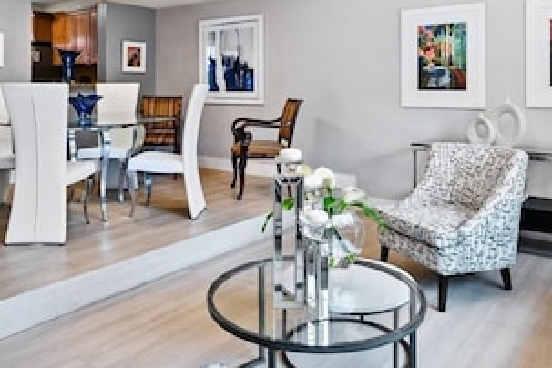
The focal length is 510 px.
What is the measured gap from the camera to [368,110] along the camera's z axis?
4886 millimetres

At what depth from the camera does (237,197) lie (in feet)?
15.8

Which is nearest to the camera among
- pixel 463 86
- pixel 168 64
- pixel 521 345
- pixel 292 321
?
pixel 292 321

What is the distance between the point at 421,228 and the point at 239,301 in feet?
4.31

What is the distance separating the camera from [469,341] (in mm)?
2593

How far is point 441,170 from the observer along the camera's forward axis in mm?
3587

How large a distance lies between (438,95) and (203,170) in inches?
122

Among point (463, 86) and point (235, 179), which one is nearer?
point (463, 86)

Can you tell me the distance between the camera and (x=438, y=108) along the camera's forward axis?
14.6ft

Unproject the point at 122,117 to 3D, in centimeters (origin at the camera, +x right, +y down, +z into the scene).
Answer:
(-161, -72, 537)

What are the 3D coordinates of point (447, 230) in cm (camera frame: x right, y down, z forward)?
(94, 24, 289)

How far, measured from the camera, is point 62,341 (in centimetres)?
256

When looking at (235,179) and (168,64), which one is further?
(168,64)

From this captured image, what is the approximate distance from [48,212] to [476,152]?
9.39 ft

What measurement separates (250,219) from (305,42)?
2.15 m

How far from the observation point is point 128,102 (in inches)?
211

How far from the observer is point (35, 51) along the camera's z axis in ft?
23.6

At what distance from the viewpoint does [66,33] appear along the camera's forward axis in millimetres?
6893

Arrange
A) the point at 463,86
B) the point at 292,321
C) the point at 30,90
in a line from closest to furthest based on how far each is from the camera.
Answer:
1. the point at 292,321
2. the point at 30,90
3. the point at 463,86

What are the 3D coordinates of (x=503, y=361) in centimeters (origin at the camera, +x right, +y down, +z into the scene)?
(100, 76, 241)

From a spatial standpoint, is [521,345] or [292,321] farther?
[521,345]

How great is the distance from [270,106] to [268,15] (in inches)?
40.0

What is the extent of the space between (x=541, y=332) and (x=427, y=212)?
885 mm
